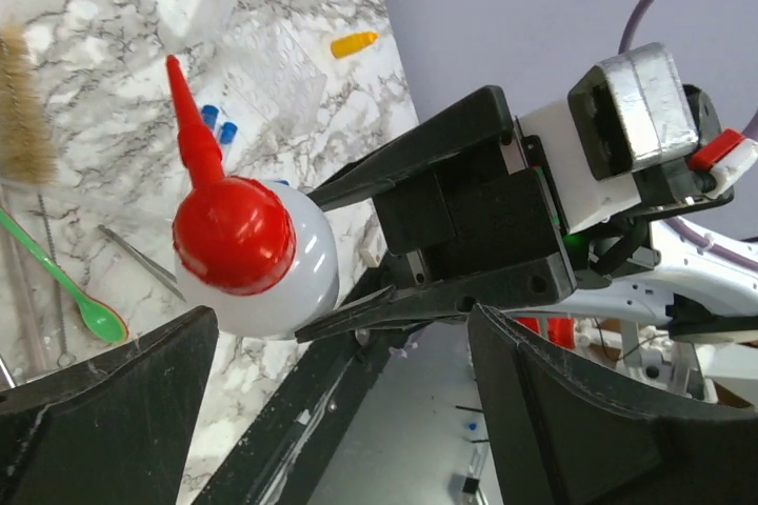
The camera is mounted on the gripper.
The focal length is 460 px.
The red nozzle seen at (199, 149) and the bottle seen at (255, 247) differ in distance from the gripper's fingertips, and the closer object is the bottle.
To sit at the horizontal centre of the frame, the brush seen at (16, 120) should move right.
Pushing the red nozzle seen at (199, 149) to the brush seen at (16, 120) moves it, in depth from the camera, farther
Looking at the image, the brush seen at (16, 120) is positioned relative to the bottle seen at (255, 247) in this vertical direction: up.
